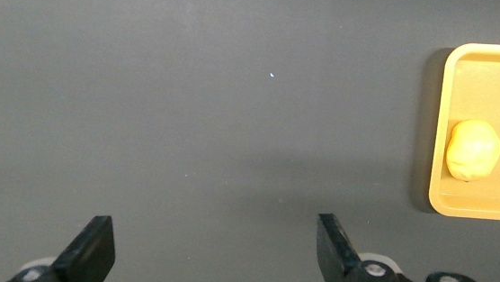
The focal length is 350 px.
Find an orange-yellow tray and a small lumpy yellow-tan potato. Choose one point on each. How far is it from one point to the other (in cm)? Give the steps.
Orange-yellow tray: pixel (482, 88), depth ≈ 53.4 cm
Small lumpy yellow-tan potato: pixel (474, 149), depth ≈ 49.7 cm
Offset in the image plane ≈ 9.6 cm
Depth offset = 53.4 - 49.7 = 3.7 cm
Total distance = √(offset in the image plane² + depth offset²) = √(9.6² + 3.7²) = 10.3 cm
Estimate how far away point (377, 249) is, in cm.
57.5
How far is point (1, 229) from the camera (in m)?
0.603
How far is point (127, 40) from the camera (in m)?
0.554
